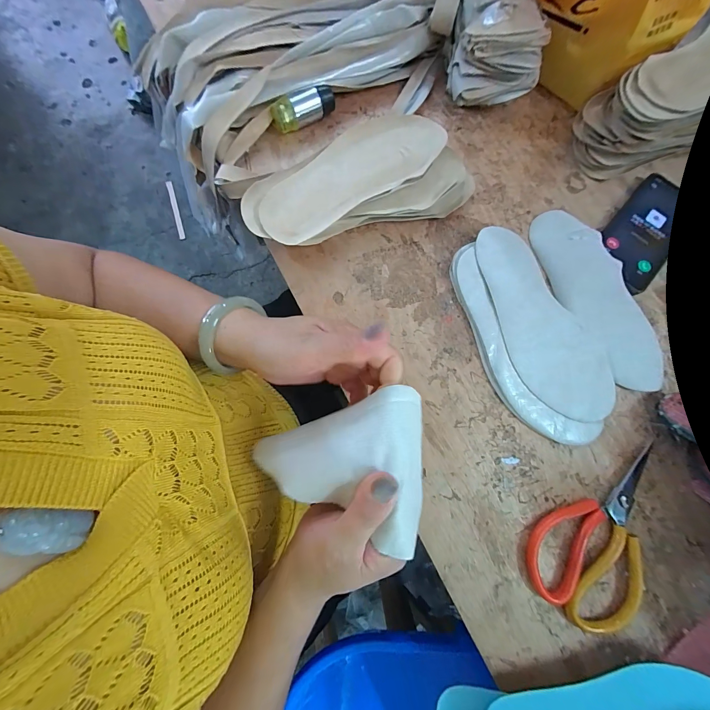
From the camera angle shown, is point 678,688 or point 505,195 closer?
point 678,688

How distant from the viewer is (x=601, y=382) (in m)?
0.333

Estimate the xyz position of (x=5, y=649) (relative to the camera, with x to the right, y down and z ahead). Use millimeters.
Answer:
(-136, 115, 119)

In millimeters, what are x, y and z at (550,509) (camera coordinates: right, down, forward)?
(198, 157, 312)

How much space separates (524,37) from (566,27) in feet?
0.287

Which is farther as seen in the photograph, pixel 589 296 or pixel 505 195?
pixel 505 195

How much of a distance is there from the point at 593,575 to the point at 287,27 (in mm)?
694

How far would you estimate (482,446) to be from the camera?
324 millimetres

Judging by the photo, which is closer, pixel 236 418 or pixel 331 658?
pixel 236 418

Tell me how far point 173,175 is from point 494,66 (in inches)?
49.90

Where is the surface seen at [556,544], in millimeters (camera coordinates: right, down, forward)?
(201, 189, 305)

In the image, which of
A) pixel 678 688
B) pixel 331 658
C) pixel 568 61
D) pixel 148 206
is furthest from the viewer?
pixel 148 206

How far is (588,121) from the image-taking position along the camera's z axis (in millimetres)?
386

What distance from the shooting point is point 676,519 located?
0.314m

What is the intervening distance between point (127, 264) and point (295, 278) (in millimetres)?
163

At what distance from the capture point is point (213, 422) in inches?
9.72

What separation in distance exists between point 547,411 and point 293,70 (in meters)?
0.504

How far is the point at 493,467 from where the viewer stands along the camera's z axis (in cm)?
32.0

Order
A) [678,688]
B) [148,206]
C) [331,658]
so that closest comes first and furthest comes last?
[678,688], [331,658], [148,206]

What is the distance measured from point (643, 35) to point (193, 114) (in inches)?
20.85

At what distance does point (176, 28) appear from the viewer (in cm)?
38.2

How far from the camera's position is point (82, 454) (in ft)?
0.522

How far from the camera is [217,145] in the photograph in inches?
15.15
